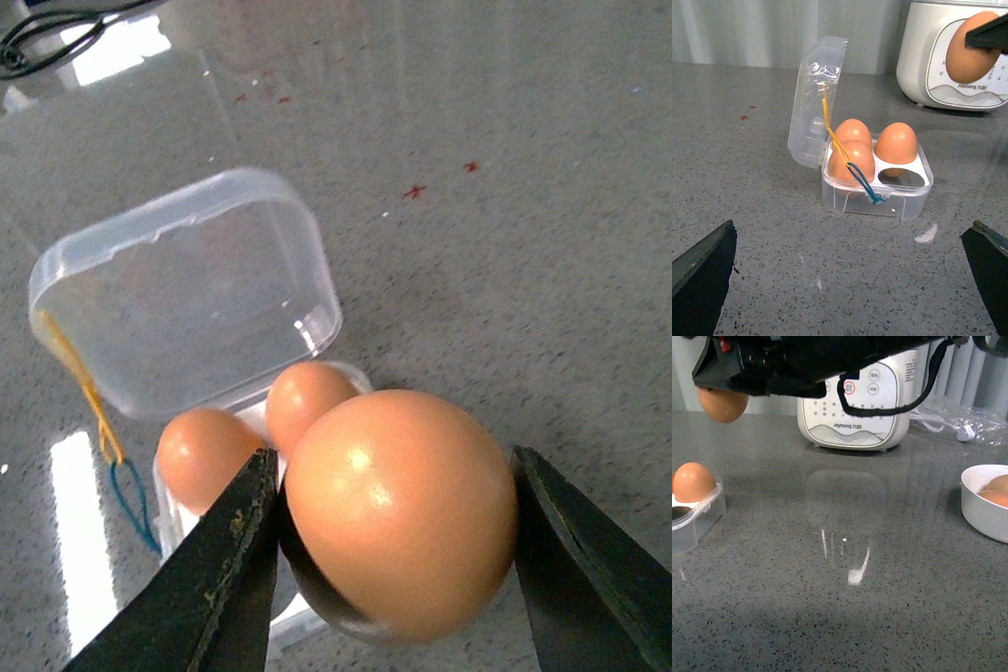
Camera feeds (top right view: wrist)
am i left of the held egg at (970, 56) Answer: Yes
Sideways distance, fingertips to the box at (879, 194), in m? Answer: 0.036 m right to line up with the box at (879, 194).
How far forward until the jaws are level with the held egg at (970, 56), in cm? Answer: 12.7 cm more.
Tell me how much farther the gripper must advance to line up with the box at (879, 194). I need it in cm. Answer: Roughly 11.3 cm.
